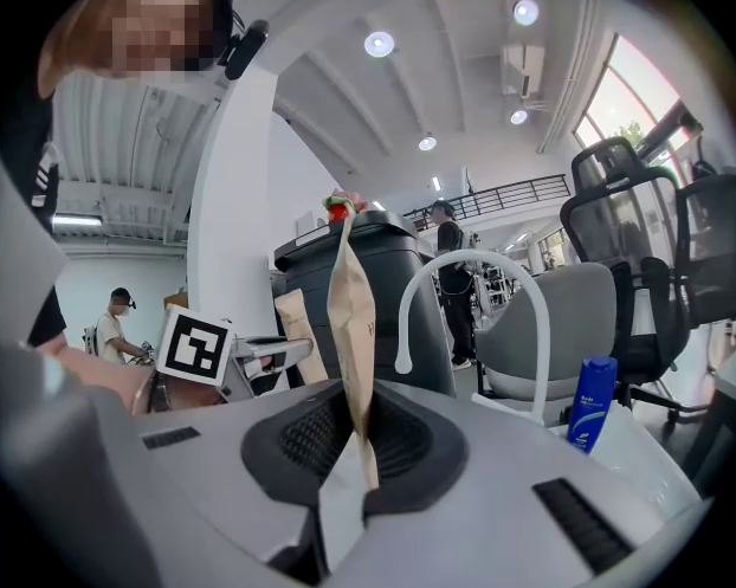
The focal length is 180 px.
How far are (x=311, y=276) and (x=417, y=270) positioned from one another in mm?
336

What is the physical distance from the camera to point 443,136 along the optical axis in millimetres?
4026

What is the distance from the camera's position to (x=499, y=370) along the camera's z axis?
0.430 meters

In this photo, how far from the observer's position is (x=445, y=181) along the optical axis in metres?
5.035

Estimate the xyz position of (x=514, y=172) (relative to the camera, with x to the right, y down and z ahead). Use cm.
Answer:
(437.3, -359.2, 382.2)

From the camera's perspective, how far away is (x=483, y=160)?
4.127 m

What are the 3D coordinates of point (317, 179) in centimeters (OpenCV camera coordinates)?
(-79.9, -184.3, 250.8)

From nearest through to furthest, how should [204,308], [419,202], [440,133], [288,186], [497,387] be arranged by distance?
[204,308] < [497,387] < [288,186] < [440,133] < [419,202]

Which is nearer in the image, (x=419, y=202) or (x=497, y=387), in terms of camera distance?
(x=497, y=387)

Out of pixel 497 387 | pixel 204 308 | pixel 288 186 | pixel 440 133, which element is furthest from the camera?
pixel 440 133

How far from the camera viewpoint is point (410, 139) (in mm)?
4239

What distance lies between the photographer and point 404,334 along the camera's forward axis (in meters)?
0.283

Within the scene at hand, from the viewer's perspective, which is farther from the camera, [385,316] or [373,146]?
[373,146]

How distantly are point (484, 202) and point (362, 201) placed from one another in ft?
18.931

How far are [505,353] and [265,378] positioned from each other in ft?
1.766

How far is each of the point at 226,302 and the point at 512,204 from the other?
6580mm

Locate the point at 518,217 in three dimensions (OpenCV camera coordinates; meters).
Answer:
(4.331, -2.175, 4.011)

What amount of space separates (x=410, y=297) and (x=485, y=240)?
6404mm

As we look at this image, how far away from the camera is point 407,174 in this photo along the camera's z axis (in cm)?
518.3

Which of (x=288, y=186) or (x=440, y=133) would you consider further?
(x=440, y=133)

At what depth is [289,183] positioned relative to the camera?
1965mm

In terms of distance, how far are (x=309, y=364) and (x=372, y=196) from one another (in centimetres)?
689.6

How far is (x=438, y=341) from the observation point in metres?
0.503
